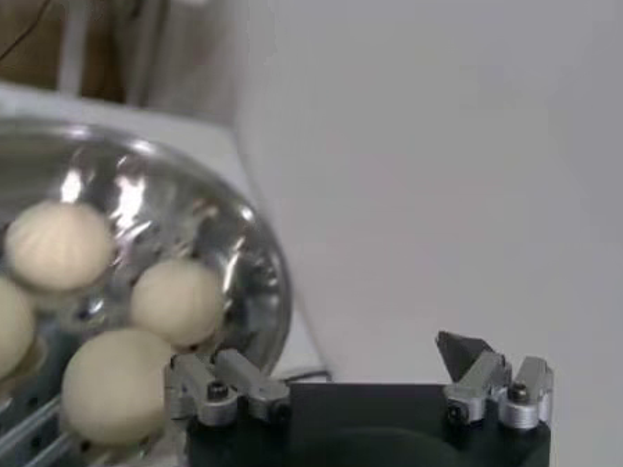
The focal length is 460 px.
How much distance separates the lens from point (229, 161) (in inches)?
32.62

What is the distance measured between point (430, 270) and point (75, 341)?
12.64 inches

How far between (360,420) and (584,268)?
10.25 inches

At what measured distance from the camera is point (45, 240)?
355 millimetres

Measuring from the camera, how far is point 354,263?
0.570 meters

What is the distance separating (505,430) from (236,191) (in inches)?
12.63

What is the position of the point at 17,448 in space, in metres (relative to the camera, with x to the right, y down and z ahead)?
(-0.181, 0.133, 0.286)

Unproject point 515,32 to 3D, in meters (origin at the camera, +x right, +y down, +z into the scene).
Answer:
(0.180, -0.178, 0.391)

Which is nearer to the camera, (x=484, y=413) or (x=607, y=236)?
(x=484, y=413)

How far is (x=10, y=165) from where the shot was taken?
0.393 meters

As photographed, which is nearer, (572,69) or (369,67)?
(572,69)

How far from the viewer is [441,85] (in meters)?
0.464

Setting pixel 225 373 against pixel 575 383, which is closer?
pixel 225 373

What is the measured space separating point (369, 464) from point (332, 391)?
40 millimetres

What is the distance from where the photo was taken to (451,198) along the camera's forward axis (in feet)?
1.445

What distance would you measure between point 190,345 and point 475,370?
0.266 meters

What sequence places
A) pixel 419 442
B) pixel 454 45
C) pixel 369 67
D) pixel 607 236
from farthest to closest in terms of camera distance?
pixel 369 67, pixel 454 45, pixel 607 236, pixel 419 442

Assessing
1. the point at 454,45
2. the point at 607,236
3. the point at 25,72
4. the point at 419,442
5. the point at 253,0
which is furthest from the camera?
the point at 25,72

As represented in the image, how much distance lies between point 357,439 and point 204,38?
1140 millimetres

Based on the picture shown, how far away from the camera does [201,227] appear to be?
421 millimetres

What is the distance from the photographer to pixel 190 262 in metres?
0.381

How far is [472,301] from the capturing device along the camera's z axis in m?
0.409

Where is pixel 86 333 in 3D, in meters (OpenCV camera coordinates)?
(-0.172, 0.077, 0.355)
